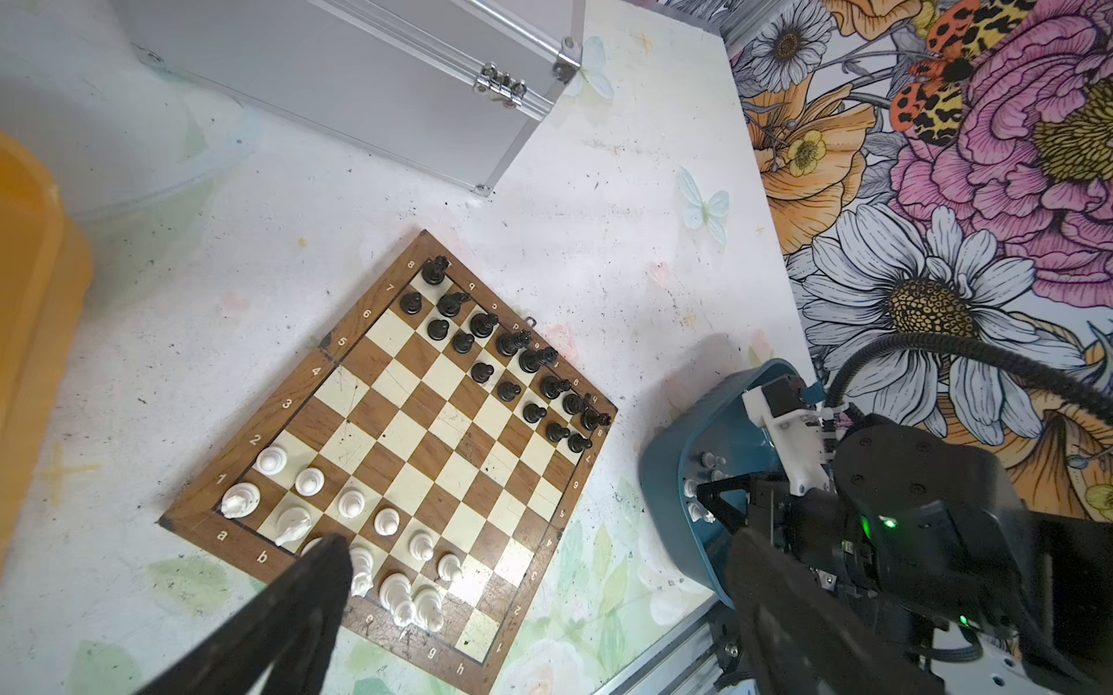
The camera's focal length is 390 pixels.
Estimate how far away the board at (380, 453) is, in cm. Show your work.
Actual size ≈ 23.9 cm
Edges: (289, 373), (536, 590)
Size in pixels = √((536 - 289)² + (590 - 373)²) = 329 px
Depth = focal length × actual size / size in pixels = 390 × 23.9 / 329 = 28.3 cm
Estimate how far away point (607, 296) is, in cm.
42.7
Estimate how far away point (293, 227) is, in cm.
28.9
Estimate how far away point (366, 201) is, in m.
0.319
